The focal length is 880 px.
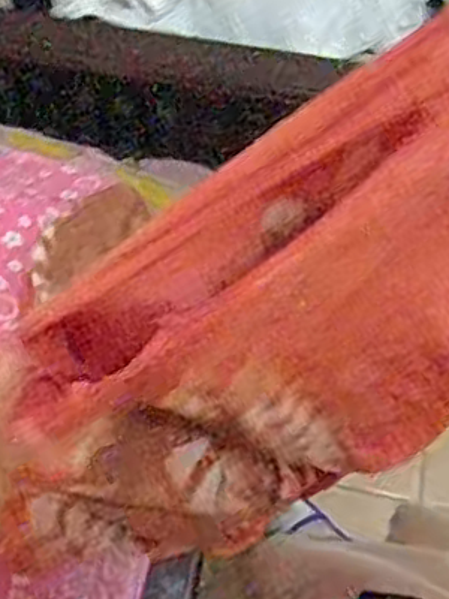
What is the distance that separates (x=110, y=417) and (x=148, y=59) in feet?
2.133

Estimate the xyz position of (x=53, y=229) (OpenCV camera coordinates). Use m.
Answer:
(-0.155, -0.063, 0.785)

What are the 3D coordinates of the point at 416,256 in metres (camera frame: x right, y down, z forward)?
(0.103, -0.024, 0.482)

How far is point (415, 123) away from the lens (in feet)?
1.421

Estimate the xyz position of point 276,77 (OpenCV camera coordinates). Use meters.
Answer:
(0.061, -0.258, 1.001)

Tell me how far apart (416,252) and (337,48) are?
0.692 metres

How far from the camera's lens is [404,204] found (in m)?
0.459

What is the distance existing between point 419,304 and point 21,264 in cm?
40.7

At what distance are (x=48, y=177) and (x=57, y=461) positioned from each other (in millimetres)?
447

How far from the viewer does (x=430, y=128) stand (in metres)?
0.434

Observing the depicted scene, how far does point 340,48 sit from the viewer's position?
1108 millimetres

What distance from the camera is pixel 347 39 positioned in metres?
1.114

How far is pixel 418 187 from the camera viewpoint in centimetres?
45.3

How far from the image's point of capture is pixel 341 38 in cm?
111.0

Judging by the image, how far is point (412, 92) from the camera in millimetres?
424

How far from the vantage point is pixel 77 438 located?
1.605ft

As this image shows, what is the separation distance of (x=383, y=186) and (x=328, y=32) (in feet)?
2.325
